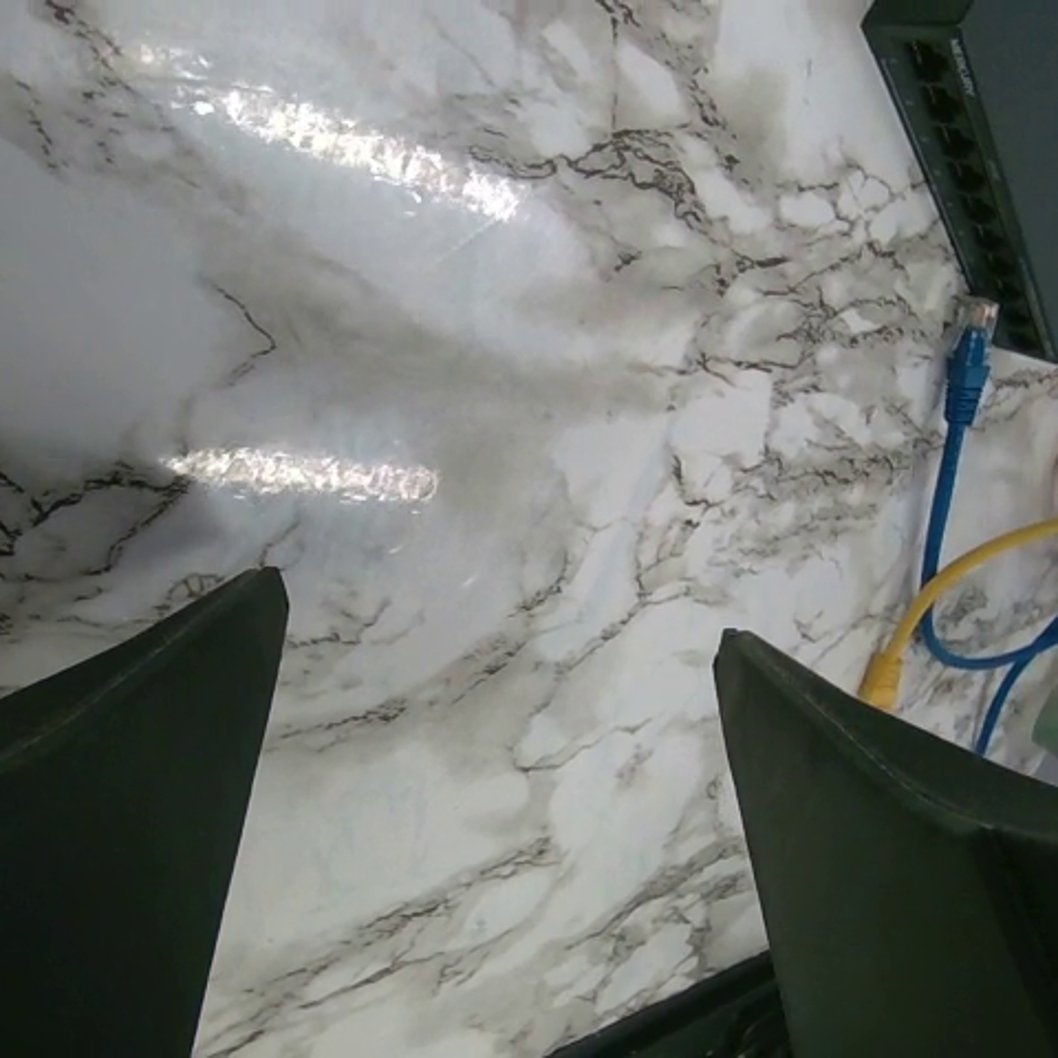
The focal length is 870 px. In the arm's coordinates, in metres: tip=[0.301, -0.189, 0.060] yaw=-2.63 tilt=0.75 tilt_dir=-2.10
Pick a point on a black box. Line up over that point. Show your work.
Black box: at (1056, 115)
Where the gripper would land: (362, 544)
Offset right in the image ≈ 0.202 m
Offset up in the image ≈ 0.074 m
Image right, in the arm's axes = (cos(yaw), sin(yaw)) = (cos(-2.63), sin(-2.63)) = (-0.872, -0.490)
Image up, in the arm's axes = (-sin(yaw), cos(yaw)) = (0.490, -0.872)
Move = offset right × image right + offset up × image up = 0.202 × (-0.872, -0.490) + 0.074 × (0.490, -0.872) = (-0.140, -0.164) m
Goal = tip + move = (0.301, -0.189) + (-0.140, -0.164) = (0.161, -0.353) m
Length of the move = √((-0.140)² + (-0.164)²) = 0.216 m
Lined up before moving (within 0.02 m)? 0.216 ≥ 0.02, so no
